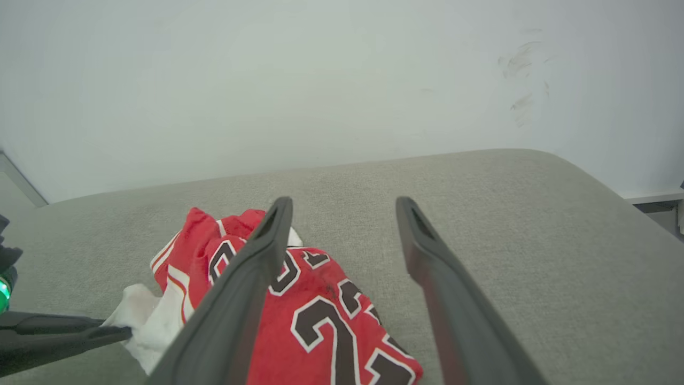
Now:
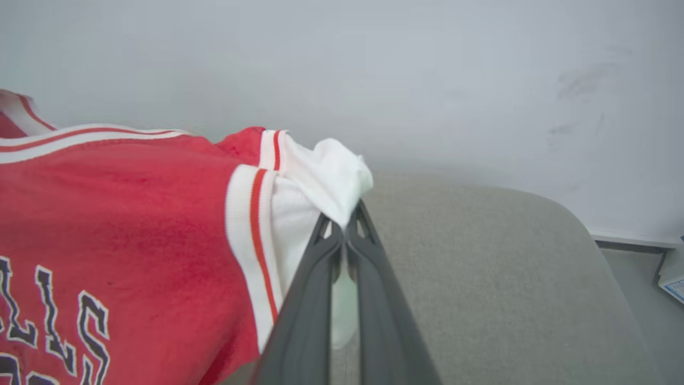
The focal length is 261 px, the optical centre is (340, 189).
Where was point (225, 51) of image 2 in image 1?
[251, 99]
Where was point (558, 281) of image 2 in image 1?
[546, 183]
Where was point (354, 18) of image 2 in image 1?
[341, 55]
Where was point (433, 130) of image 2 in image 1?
[419, 128]
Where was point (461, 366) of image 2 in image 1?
[478, 237]
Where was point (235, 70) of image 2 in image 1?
[260, 112]
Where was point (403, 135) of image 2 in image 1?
[397, 138]
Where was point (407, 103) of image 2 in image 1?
[393, 109]
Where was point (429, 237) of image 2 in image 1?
[431, 176]
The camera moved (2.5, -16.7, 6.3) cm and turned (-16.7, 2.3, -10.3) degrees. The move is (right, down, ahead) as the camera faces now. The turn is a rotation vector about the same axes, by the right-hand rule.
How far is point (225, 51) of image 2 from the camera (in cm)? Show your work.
In image 1: (251, 99)
Lens distortion: small
Without the rotation = (251, 99) rotated by (16.7, -2.3, 10.3) degrees = (251, -20)
Shift in y = -20 − 51 = -71 px
Pixels from centre = -20 − 189 = -209 px
Depth = (focal length × move down − pixels from centre × move ahead) ÷ shift = (261 × (-16.7) − (-209) × 6.3) ÷ (-71) = (-4358.7 − (-1316.7)) ÷ (-71) = -3042 ÷ (-71) = 42.8 cm
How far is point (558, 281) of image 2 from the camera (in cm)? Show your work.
In image 1: (546, 183)
Lens distortion: too large to triangulate
Depth ≈ 29.0 cm
